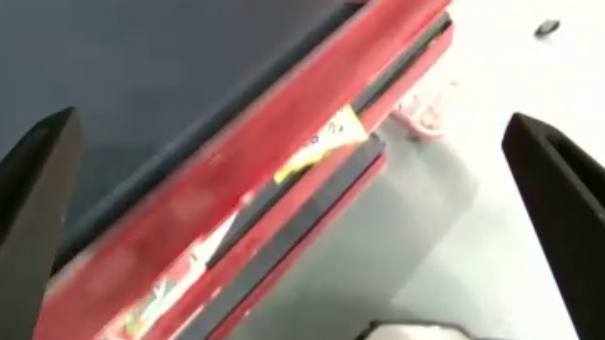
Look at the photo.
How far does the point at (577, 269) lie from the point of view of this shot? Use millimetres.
approx. 105 mm
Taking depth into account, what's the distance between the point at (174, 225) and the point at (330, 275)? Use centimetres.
approx. 96.6 cm
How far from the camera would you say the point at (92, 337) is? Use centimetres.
approx. 21.0 cm
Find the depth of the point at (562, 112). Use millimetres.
approx. 1464 mm
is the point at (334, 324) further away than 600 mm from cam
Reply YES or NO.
YES
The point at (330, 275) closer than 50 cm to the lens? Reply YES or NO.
NO
